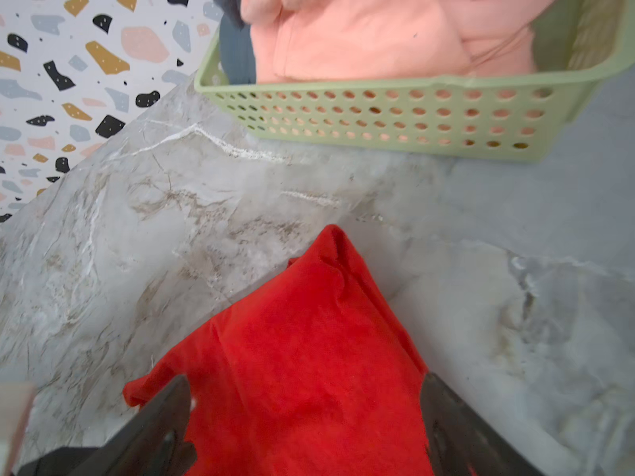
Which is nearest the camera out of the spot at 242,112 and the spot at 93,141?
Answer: The spot at 242,112
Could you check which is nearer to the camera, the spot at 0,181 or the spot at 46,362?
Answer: The spot at 46,362
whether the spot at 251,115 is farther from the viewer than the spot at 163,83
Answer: No
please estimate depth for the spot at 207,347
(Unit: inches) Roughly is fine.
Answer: Around 9 inches
